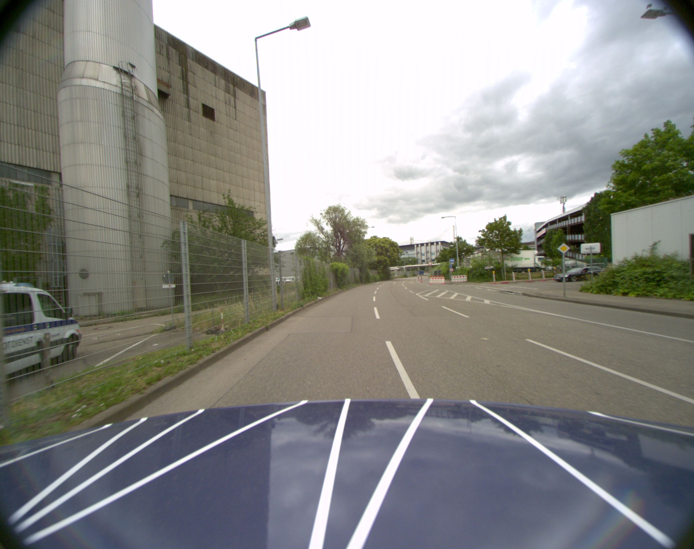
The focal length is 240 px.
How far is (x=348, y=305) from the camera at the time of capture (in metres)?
13.0

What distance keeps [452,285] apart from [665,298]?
1885 centimetres

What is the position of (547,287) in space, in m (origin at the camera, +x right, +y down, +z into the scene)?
(16.42, 0.86, 20.05)

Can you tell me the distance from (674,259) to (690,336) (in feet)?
33.4

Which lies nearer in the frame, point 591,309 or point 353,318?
point 353,318

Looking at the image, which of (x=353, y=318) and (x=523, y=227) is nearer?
(x=353, y=318)

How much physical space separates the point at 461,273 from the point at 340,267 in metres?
25.2

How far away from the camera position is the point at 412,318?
8.98m

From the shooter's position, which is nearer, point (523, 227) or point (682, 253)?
point (682, 253)

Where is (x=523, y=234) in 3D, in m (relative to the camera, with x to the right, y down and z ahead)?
(24.19, -5.84, 33.59)

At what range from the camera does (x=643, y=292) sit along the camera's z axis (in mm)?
11634

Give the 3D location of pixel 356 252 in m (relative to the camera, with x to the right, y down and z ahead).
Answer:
(1.34, -4.14, 41.31)

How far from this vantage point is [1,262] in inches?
709

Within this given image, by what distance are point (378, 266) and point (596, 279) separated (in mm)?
49895

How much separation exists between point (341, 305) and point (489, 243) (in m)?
29.7

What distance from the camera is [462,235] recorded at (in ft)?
150

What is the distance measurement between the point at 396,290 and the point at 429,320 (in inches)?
584

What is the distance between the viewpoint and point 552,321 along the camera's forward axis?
25.8ft

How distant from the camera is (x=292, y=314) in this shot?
988 centimetres

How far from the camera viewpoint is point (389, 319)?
28.5 feet

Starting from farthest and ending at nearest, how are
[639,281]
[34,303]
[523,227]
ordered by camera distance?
[523,227] > [639,281] > [34,303]

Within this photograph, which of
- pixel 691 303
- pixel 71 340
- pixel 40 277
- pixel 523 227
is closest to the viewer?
pixel 71 340

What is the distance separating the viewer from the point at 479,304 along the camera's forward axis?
12.2 m
